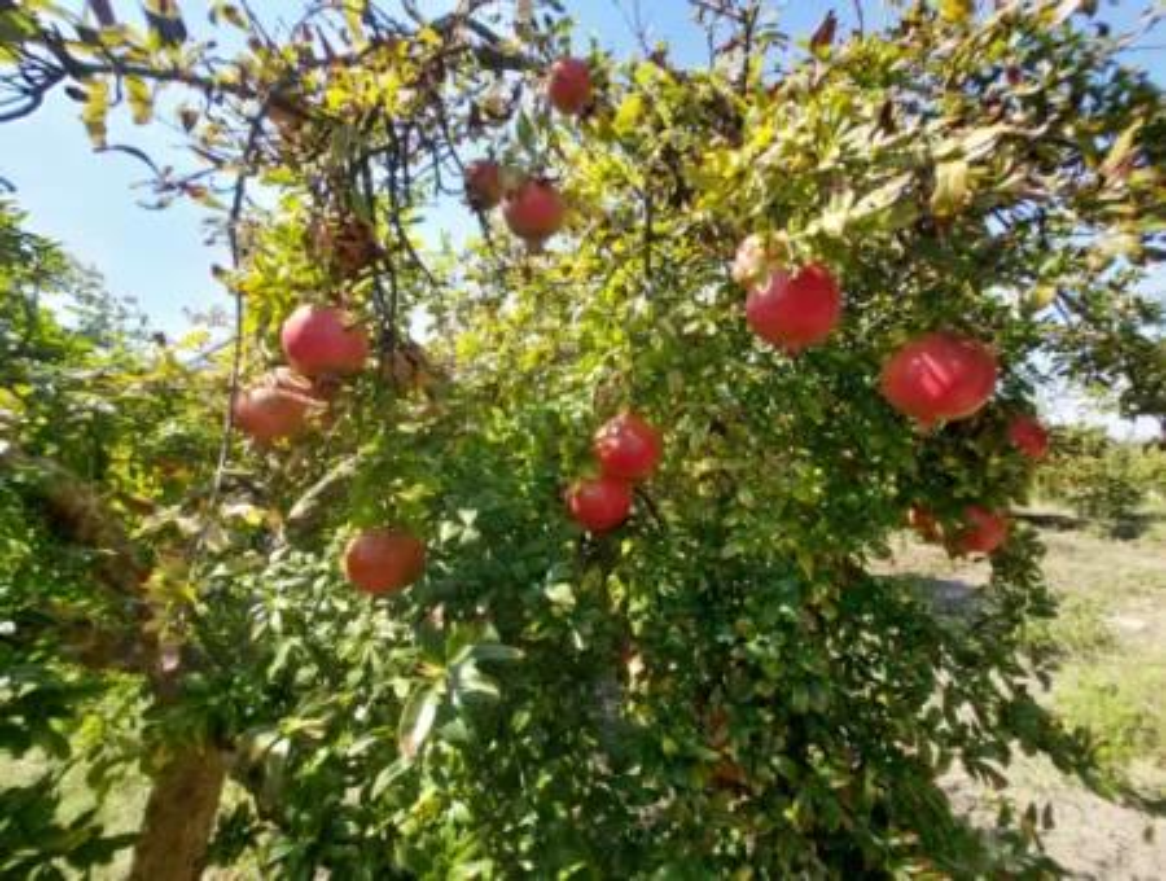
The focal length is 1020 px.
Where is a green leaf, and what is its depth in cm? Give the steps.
Location: (418, 721)
Endpoints: (405, 755), (431, 687)
Span in the image = sqrt((431 - 405)^2 + (755 - 687)^2) = 73 px
Real span ≈ 5.3 cm
Distance from the camera = focal length * real span / span in the image = 1020 * 5.3 / 73 = 74.1 cm
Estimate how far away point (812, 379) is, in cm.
110.7
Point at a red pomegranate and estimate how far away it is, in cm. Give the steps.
Location: (939, 377)
Endpoints: (882, 387), (993, 369)
Span in the image = sqrt((993 - 882)^2 + (387 - 369)^2) = 112 px
Real span ≈ 9.7 cm
Distance from the camera = focal length * real span / span in the image = 1020 * 9.7 / 112 = 88.3 cm
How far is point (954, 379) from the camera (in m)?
0.87
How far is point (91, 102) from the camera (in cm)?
86.5
